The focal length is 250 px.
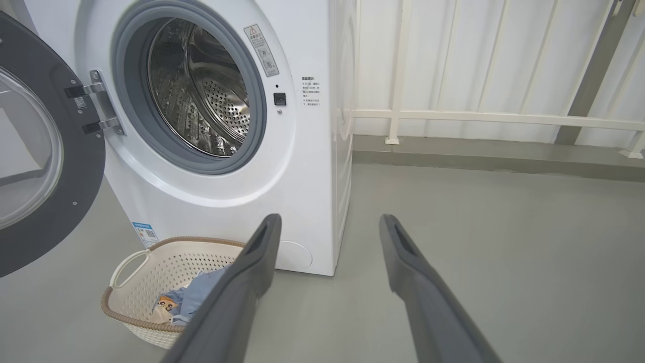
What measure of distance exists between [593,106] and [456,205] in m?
0.855

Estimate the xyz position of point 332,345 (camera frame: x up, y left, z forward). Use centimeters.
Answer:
(-33.6, -2.3, 50.3)

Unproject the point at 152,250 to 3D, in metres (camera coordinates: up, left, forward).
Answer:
(-0.166, 0.395, 0.582)

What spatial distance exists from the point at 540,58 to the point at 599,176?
0.568 meters

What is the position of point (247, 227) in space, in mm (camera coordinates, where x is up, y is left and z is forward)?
(-114, 175, 596)

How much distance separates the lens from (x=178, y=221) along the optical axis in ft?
2.087

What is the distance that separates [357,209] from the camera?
0.907m

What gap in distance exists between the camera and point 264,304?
590 millimetres

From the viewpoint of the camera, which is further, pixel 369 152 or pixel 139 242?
pixel 369 152

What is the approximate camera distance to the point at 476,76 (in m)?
1.096

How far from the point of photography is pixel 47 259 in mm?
740

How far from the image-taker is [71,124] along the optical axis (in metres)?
0.451

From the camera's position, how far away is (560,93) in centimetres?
105.7

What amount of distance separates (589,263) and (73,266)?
4.808 feet

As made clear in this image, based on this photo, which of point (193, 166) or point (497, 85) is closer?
point (193, 166)

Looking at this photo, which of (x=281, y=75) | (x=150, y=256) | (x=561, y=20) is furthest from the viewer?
(x=561, y=20)

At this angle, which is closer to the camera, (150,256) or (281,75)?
(281,75)

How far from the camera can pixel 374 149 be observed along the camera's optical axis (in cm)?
120.8

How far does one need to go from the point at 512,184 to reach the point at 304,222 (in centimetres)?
94.5

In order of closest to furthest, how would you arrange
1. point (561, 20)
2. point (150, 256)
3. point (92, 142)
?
point (92, 142)
point (150, 256)
point (561, 20)

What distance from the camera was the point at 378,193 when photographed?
992 millimetres

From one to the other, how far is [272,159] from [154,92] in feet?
1.004

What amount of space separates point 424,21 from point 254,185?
1.023 metres
